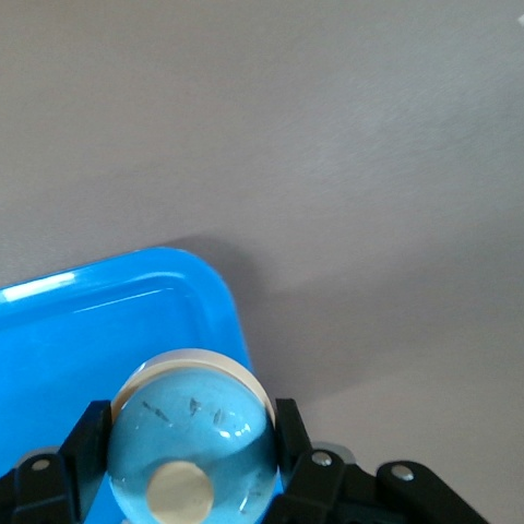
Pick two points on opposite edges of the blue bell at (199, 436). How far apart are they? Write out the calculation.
True span: about 5.4 cm
Opposite edges: (110, 436), (274, 436)
Span in pixels = 274 - 110 = 164 px
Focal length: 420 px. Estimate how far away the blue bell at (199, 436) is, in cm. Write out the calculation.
Distance from the camera = focal length * true span / span in pixels = 420 * 5.4 / 164 = 13.8 cm
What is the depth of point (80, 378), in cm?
24.4
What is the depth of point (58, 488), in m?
0.100
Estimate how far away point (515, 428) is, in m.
0.236
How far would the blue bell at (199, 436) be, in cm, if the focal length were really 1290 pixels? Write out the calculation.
Distance from the camera = focal length * true span / span in pixels = 1290 * 5.4 / 164 = 42.5 cm
